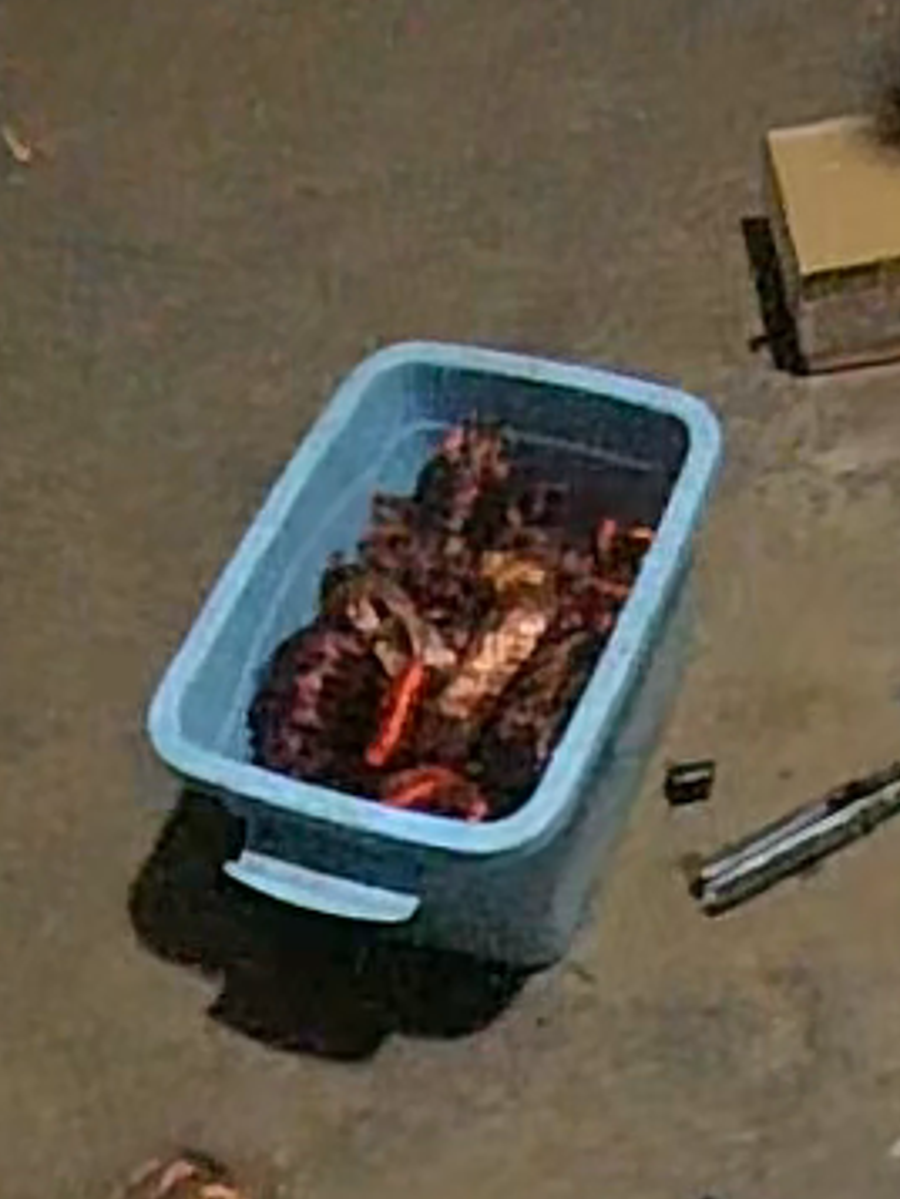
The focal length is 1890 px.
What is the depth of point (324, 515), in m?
0.816
